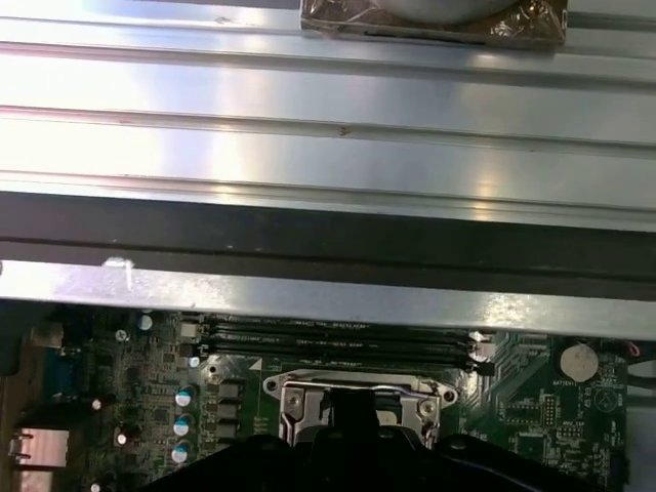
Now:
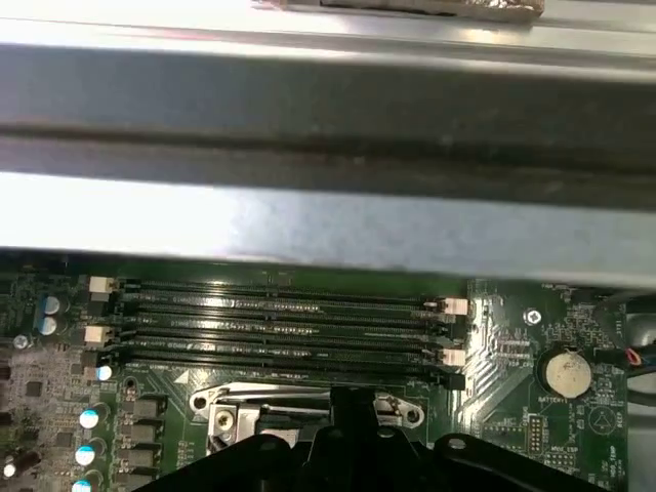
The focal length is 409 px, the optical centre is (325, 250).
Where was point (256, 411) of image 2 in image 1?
[320, 393]
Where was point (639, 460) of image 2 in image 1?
[634, 432]
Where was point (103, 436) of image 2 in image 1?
[191, 412]
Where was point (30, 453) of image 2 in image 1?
[134, 426]
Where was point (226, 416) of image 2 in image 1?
[295, 397]
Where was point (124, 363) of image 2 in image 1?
[209, 354]
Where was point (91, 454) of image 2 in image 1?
[185, 427]
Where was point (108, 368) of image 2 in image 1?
[196, 358]
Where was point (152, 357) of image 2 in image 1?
[232, 348]
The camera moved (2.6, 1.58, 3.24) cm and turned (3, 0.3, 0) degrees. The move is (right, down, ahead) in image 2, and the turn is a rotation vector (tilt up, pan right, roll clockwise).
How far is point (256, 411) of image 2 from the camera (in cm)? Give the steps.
In image 1: (320, 393)
Lens distortion: small
With the camera's turn undone = (320, 393) rotated by (-3, -0.3, 0) degrees = (318, 418)
Disparity in x = 318 - 256 = 62 px
Pixels from centre = 318 - 325 = -7 px
Depth = (focal length · move right - pixels from centre · move ahead) / disparity = (409 · 2.6 - (-7) · 3.24) / 62 = (1063.4 - (-22.68)) / 62 = 1086.08 / 62 = 17.5 cm
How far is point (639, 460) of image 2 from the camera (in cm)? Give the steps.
In image 1: (634, 432)
Lens distortion: small
With the camera's turn undone = (634, 432) rotated by (-3, -0.3, 0) degrees = (638, 457)
Disparity in y = 457 - 460 = -3 px, too small to triangulate
Depth ≈ 19.1 cm
